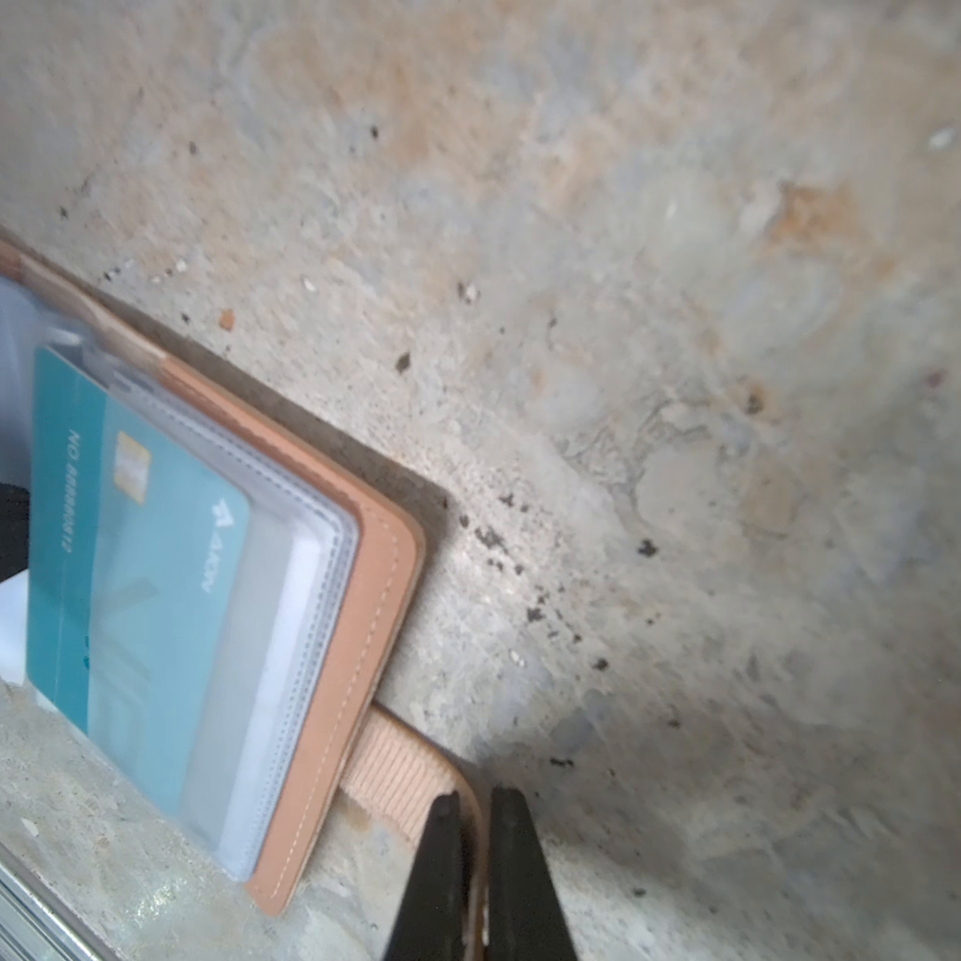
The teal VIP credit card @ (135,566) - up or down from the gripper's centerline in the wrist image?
up
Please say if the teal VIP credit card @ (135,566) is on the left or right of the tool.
left
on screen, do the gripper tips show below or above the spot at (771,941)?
above
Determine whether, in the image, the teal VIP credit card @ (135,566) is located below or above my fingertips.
above
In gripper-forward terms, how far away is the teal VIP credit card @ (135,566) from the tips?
36 millimeters
